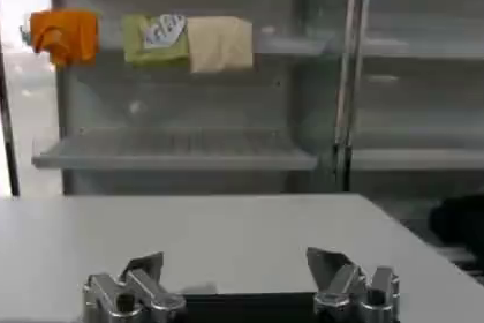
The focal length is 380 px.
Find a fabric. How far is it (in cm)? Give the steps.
Position in the image: (61, 28)
Edges: (31, 38), (97, 38)
Apparent size = 97 - 31 = 66 px
True size ~ 18.7 cm
Distance = focal length * true size / apparent size = 380 * 18.7 / 66 = 107.7 cm
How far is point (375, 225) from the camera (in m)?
0.589
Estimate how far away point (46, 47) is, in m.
1.091
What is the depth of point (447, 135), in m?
1.681
